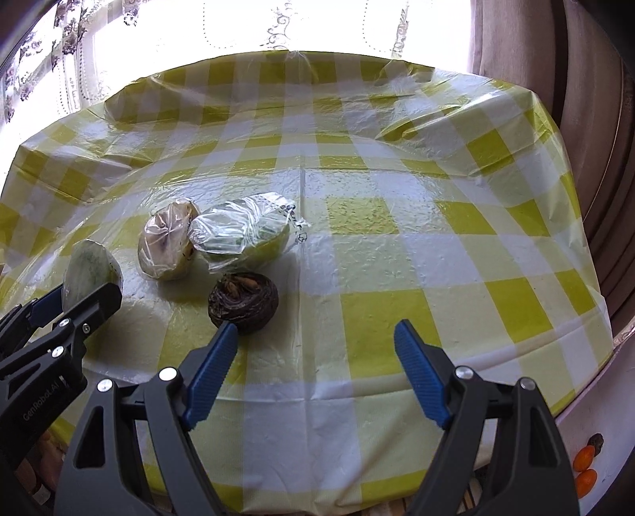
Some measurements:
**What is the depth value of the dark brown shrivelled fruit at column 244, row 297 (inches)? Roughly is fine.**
~5 in

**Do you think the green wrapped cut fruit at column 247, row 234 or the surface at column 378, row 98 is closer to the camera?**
the green wrapped cut fruit at column 247, row 234

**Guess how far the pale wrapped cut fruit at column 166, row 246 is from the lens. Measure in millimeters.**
~144 mm

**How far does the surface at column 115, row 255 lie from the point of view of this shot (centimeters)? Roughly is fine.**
~18 cm

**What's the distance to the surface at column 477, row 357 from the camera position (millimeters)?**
~116 mm

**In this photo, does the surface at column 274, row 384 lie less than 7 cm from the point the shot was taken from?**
no

